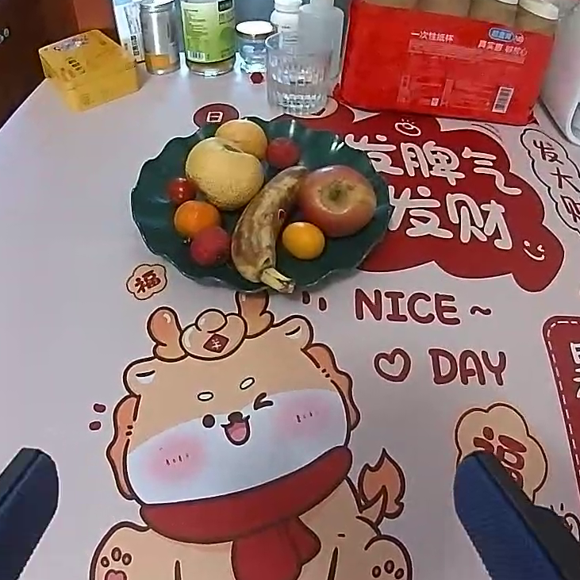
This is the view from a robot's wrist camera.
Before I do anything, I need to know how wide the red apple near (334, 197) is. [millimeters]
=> Around 67 mm, I'd say.
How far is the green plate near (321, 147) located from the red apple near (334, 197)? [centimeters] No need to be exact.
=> ~12 cm
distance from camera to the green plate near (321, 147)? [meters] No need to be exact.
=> 0.49 m from the camera.
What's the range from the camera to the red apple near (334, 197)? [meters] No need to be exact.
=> That's 0.40 m.
